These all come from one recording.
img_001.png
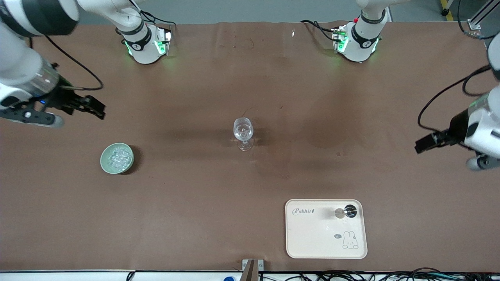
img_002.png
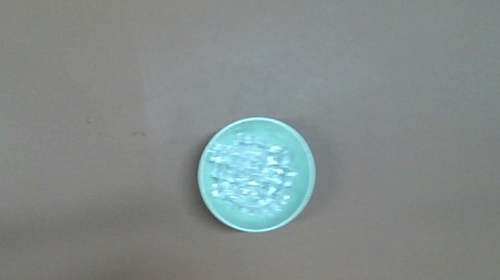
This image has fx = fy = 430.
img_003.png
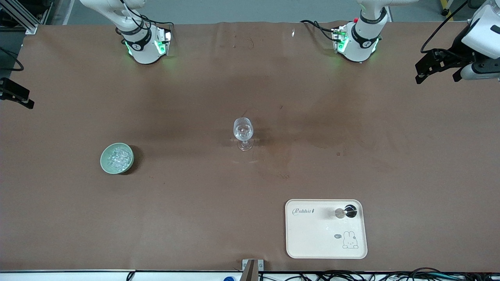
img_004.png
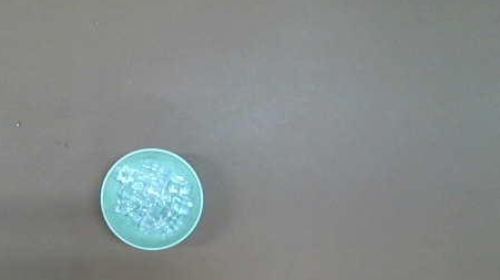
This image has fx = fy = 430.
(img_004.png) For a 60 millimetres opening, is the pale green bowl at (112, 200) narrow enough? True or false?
false

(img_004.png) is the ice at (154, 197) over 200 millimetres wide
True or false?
false

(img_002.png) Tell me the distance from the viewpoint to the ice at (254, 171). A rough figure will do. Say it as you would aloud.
five hundred twenty-six millimetres

